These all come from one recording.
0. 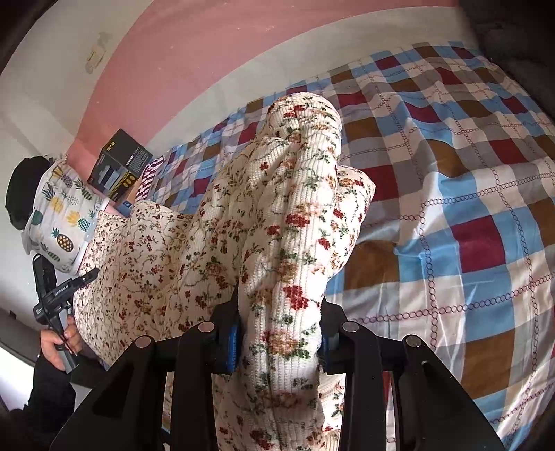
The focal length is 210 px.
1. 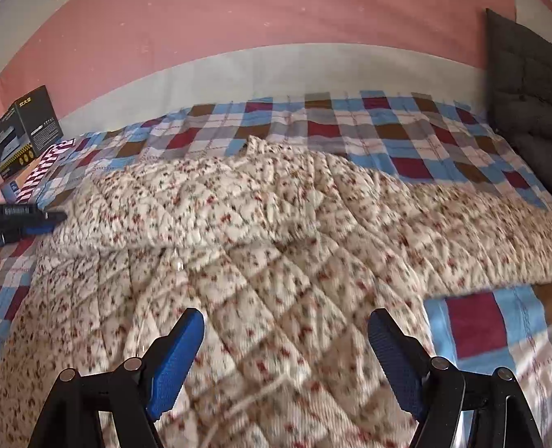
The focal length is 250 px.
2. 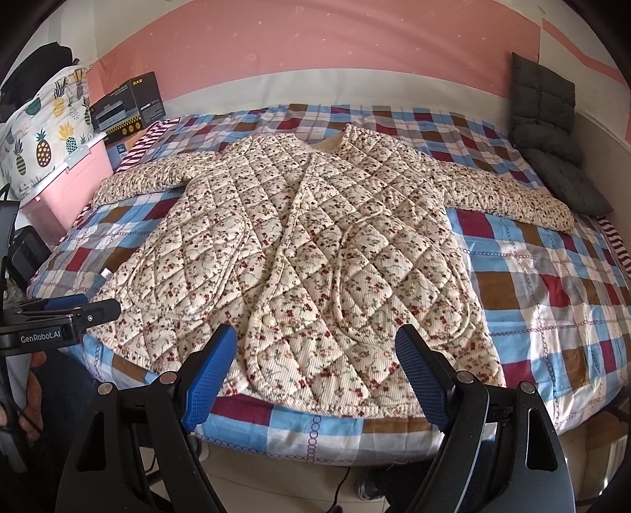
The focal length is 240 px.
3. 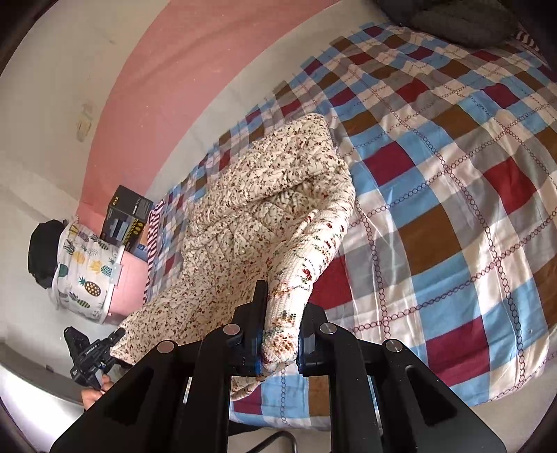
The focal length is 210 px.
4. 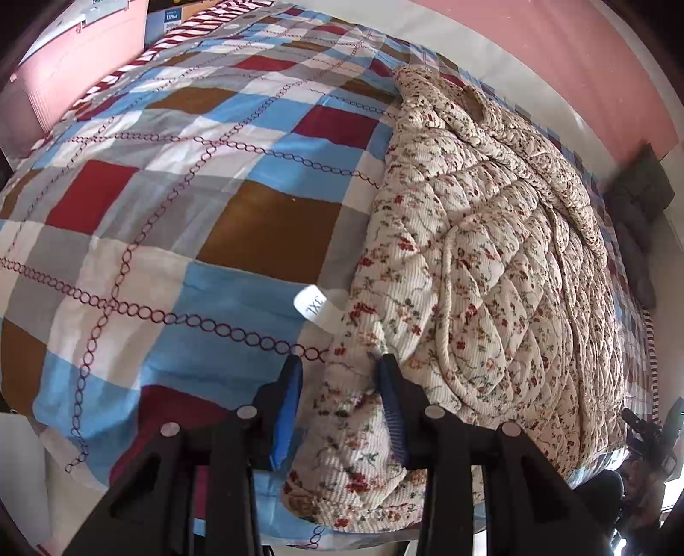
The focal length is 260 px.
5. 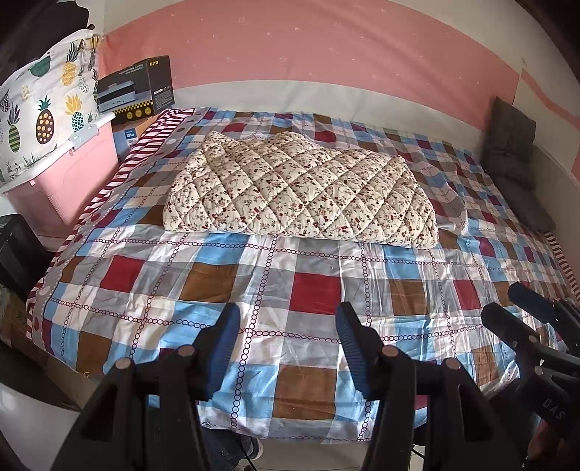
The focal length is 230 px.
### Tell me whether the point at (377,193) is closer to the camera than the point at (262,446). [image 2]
No.

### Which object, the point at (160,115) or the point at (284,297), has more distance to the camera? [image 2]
The point at (160,115).

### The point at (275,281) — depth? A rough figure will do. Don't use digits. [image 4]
Fifteen centimetres.

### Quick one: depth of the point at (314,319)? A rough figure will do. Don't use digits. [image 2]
Twenty-four centimetres.

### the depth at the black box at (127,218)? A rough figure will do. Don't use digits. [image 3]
One hundred three centimetres.

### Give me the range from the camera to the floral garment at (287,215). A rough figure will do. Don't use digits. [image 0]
Nine centimetres.

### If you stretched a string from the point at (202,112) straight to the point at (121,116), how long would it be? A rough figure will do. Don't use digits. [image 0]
Forty-seven centimetres.

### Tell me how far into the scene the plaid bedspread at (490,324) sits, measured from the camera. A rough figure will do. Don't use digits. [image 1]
Seventeen centimetres.

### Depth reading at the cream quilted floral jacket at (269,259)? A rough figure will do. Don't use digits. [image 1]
Twenty-three centimetres.

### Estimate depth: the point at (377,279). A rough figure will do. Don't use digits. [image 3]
Twenty-five centimetres.

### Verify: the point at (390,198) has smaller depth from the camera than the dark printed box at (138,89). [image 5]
Yes.

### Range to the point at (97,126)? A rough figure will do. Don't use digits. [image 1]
Seventy centimetres.

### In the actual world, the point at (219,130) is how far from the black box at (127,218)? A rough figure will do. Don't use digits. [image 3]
Seventy-three centimetres.

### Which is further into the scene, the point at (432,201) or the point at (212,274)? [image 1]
The point at (432,201).

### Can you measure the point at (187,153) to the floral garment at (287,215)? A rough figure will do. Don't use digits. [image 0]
Eighty-three centimetres.

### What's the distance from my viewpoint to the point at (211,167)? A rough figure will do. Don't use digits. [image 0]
Sixty-one centimetres.

